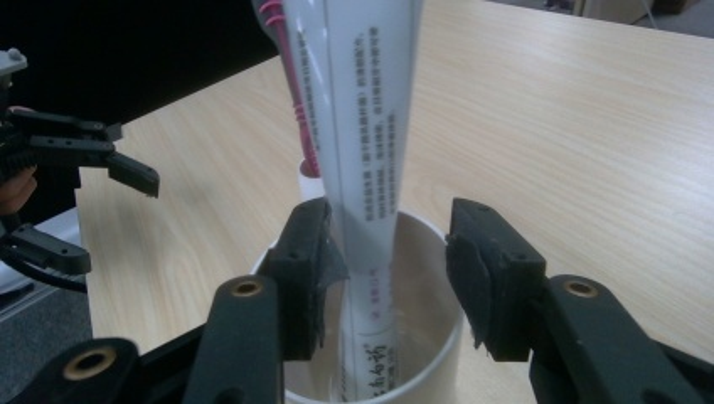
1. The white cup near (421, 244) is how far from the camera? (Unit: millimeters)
Approximately 134 mm.
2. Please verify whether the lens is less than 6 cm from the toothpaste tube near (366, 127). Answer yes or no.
no
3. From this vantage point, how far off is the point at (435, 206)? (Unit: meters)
Looks like 0.272 m.
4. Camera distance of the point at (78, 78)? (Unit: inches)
Close to 21.3 in.
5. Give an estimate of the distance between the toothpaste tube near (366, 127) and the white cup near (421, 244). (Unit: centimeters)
About 5.3 cm apart.
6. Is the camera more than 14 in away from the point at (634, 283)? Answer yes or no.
no
